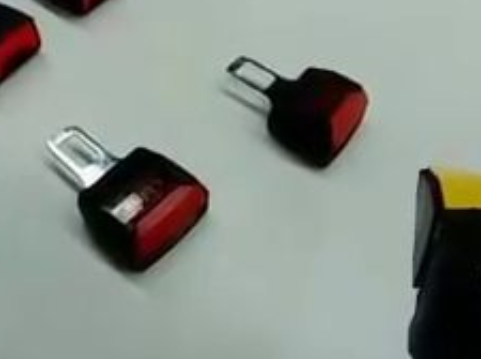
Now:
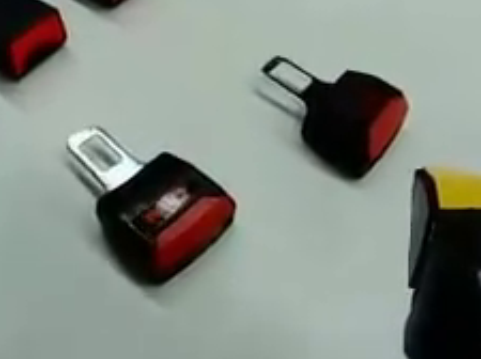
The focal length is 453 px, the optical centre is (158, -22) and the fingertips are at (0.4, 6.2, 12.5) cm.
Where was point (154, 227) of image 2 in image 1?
[134, 217]
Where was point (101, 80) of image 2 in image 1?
[75, 83]
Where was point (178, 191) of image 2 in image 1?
[155, 182]
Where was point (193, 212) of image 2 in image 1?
[169, 202]
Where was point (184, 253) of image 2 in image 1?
[163, 240]
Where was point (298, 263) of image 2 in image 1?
[270, 248]
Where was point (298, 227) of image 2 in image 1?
[268, 214]
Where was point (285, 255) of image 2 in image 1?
[257, 240]
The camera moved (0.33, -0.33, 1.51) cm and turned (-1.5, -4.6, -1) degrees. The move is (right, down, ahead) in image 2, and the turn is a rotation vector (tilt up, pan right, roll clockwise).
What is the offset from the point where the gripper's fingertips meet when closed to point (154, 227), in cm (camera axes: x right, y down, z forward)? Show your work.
Match in image 1: (134, 217)
Lens distortion: too large to triangulate
Depth by eye ≈ 16.4 cm
Right of the camera ≈ -0.2 cm
Down from the camera ≈ 10.1 cm
From the fingertips = (right, down, depth) - fingertips = (-0.2, 10.1, 16.4) - (0.4, 6.2, 12.5) = (-0.6, 3.9, 3.9) cm
Between the fingers? no
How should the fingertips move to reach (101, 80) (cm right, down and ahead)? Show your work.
Match in image 1: (75, 83)
Lens distortion: too large to triangulate
Depth by eye ≈ 27.2 cm
Right of the camera ≈ -3.5 cm
Down from the camera ≈ 6.3 cm
From the fingertips = (right, down, depth) - fingertips = (-3.5, 6.3, 27.2) - (0.4, 6.2, 12.5) = (-3.9, 0.1, 14.7) cm
Between the fingers? no
